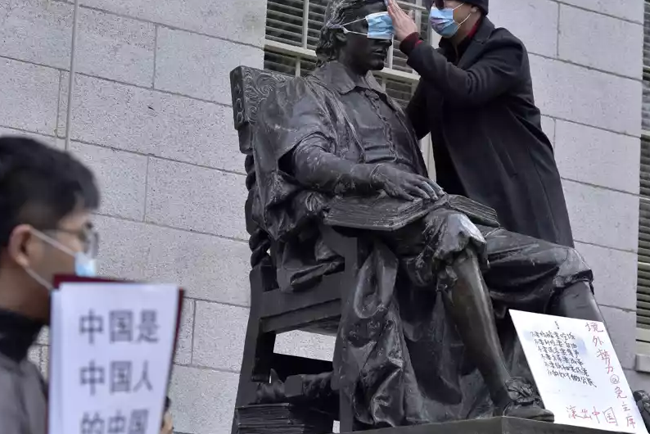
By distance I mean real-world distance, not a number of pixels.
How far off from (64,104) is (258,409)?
10.1 feet

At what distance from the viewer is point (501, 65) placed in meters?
6.59

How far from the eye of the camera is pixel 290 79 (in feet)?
22.5

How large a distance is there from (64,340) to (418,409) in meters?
3.94

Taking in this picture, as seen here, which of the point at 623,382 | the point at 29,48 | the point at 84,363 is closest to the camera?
the point at 84,363

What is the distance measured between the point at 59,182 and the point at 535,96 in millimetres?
8573

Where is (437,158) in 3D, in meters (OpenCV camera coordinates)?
(0.50, -0.26, 6.87)

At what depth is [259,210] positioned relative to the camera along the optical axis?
6605 millimetres

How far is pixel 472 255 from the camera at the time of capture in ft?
19.1

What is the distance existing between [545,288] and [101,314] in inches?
161

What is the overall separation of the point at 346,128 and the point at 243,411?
4.17 ft

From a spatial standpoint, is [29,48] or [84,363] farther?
[29,48]

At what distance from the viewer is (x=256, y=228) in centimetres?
680

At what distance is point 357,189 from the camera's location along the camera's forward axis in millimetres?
6145

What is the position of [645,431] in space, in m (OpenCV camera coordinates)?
(1.20, 0.80, 5.83)

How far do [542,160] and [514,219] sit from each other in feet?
1.01

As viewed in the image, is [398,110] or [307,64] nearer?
[398,110]

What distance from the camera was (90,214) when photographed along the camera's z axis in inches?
95.7

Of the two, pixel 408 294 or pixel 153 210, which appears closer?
pixel 408 294

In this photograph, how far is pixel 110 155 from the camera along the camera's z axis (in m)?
9.05

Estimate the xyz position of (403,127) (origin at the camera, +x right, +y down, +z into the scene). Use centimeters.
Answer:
(35, -39, 682)

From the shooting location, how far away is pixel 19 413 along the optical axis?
2383mm

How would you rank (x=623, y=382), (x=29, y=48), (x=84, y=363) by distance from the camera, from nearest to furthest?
1. (x=84, y=363)
2. (x=623, y=382)
3. (x=29, y=48)
